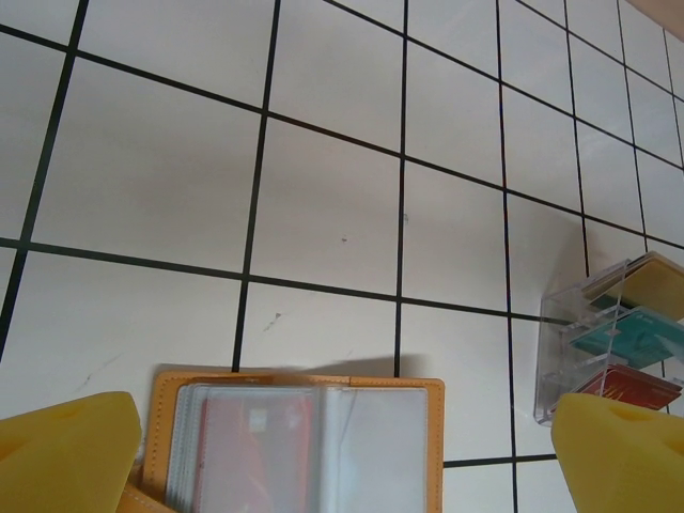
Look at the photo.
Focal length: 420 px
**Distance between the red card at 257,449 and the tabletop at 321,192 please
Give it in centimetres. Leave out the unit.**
14.6

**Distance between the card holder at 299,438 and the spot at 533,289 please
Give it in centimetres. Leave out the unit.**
21.9

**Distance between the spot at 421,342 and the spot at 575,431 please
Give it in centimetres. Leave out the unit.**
18.6

